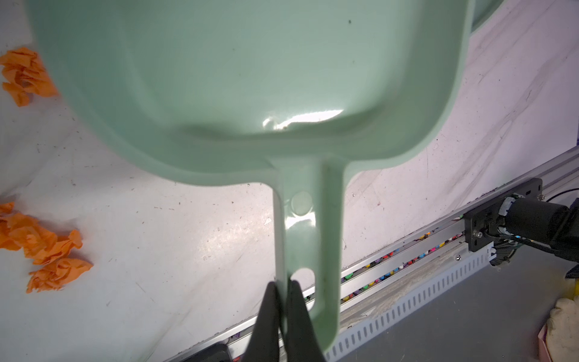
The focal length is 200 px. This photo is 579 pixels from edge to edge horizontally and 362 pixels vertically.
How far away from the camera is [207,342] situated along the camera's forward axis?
25.1 cm

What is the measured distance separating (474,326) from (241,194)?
0.528 metres

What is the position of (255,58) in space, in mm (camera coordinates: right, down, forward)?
(-12, -46, 84)

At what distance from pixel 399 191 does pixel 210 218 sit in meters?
0.253

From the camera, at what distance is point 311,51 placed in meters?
0.089

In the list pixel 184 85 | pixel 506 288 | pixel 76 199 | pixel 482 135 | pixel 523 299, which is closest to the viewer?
pixel 184 85

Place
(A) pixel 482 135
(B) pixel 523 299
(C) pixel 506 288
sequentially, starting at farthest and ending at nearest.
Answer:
(B) pixel 523 299 → (C) pixel 506 288 → (A) pixel 482 135

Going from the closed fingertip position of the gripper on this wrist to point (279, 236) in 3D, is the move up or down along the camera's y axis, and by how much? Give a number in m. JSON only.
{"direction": "up", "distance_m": 0.030}

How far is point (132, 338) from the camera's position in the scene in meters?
0.206

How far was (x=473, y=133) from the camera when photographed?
1.046ft

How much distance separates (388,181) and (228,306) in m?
0.249

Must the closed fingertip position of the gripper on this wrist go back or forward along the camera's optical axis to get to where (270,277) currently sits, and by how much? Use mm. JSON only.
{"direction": "forward", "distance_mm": 150}

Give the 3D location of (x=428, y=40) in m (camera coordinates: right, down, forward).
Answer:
(0.064, -0.057, 0.091)

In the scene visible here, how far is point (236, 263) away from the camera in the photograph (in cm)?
22.8

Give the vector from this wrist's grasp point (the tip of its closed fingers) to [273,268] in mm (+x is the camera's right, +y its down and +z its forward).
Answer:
(-12, 49, 149)

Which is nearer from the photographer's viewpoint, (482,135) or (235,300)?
(235,300)

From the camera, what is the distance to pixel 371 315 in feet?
1.008

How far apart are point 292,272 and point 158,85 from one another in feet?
0.286

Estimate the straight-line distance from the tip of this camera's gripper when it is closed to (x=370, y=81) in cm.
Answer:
10.3

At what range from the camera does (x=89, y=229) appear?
18.1 centimetres

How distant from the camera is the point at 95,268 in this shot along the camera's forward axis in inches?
7.35

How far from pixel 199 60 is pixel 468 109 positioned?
1.280ft

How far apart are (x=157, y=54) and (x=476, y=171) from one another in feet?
1.476

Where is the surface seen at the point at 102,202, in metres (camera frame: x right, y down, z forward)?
(-0.162, 0.020, 0.181)

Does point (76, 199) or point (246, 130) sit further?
point (76, 199)

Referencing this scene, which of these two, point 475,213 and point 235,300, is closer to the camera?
point 235,300

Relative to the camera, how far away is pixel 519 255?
1.367 feet
